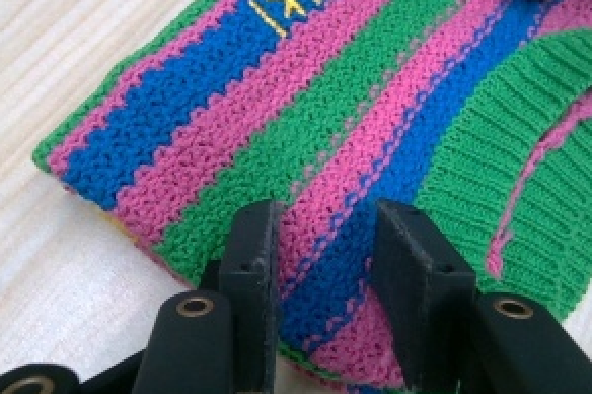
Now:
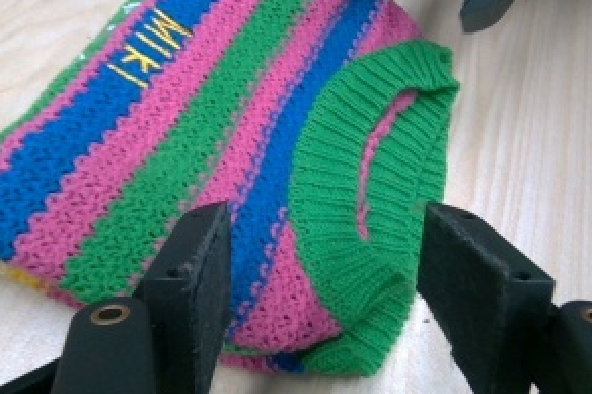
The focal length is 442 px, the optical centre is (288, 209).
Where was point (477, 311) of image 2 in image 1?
on the gripper
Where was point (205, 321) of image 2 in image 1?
on the gripper
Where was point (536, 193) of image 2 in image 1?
out of view
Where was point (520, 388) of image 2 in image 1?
on the gripper
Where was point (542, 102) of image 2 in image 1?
out of view
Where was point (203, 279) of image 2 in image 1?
on the gripper
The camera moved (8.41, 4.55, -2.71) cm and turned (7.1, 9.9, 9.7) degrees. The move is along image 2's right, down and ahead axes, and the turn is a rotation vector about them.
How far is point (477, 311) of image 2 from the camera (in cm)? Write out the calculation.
Match in image 1: it moves with the camera, so can't triangulate
Estimated depth ≈ 7.7 cm
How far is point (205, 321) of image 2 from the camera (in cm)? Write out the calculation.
Match in image 1: it moves with the camera, so can't triangulate
Estimated depth ≈ 7.8 cm
